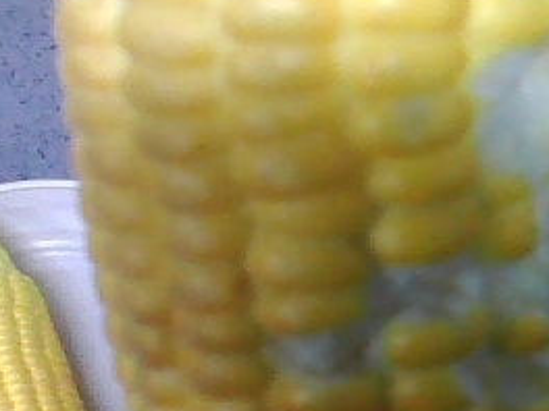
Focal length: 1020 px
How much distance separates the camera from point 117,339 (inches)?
Depth: 3.6 in.
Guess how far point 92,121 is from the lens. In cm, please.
It's roughly 8.2 cm from the lens.
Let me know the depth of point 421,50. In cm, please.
Close to 7.3 cm.
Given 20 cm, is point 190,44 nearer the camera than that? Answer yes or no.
Yes
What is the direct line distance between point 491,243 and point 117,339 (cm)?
I'd say 3.4 cm.
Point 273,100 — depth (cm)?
7.4 cm or so.
